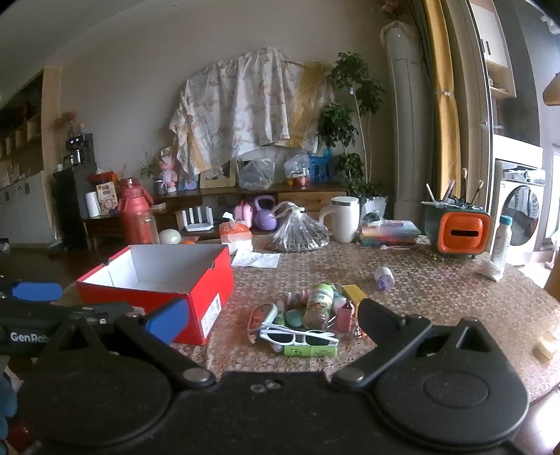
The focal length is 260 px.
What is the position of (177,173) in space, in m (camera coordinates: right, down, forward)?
(-0.871, -0.584, 2.176)

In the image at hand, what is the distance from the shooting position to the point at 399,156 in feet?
5.503

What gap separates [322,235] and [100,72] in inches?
114.60

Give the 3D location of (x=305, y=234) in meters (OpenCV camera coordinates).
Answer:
(0.092, -0.014, 0.781)

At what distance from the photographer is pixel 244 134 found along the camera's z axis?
1.944 meters

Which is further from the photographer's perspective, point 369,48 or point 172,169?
point 172,169

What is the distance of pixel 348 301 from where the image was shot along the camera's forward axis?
0.424m

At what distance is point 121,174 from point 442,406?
284.8 cm

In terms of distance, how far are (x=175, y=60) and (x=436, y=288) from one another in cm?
253.7

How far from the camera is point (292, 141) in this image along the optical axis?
1929 mm

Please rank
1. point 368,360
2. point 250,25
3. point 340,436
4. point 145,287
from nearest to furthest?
point 340,436 < point 368,360 < point 145,287 < point 250,25

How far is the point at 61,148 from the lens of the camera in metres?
2.111

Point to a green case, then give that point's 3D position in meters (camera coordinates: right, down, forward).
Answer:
(309, 350), at (0.053, 0.169, 0.368)

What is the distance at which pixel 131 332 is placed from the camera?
2.82 inches

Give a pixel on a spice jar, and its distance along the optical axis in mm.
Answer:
(318, 305), 426 mm

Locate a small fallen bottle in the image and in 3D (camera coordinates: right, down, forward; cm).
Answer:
(384, 278), at (23.4, 8.5, 52.2)

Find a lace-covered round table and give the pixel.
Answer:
(437, 301)

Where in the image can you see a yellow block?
(546,347)

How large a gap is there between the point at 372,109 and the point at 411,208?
2.615 feet

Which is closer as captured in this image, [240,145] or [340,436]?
[340,436]

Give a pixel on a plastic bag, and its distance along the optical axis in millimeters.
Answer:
(297, 235), 782 millimeters

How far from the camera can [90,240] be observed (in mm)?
2223

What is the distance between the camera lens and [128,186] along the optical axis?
26.39 inches
